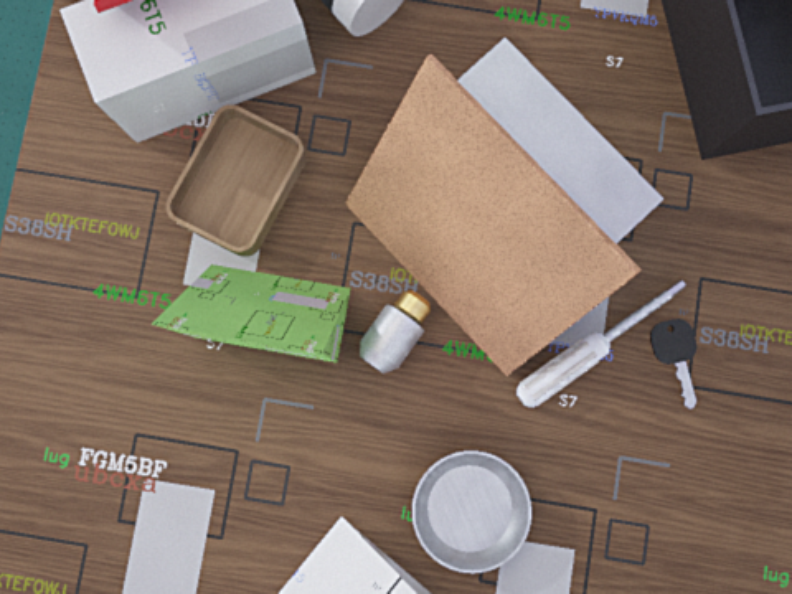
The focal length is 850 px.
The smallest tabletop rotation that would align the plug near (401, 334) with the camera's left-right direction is 55°.
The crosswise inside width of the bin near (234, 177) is 4.9 centimetres.
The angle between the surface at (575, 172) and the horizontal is 0°.
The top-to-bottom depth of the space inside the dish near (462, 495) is 1.3 centimetres.
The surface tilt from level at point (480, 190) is 61°.
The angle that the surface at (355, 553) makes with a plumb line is 59°.
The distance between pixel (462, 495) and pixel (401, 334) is 9.5 centimetres.
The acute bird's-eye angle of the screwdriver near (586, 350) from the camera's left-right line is 35°.
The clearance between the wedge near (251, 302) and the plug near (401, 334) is 1.2 centimetres.
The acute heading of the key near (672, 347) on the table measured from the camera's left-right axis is 77°.
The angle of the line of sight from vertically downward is 7°.
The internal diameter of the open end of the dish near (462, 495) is 6.0 centimetres.
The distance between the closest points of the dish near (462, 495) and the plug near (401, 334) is 5.4 centimetres.
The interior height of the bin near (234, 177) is 1.5 centimetres.
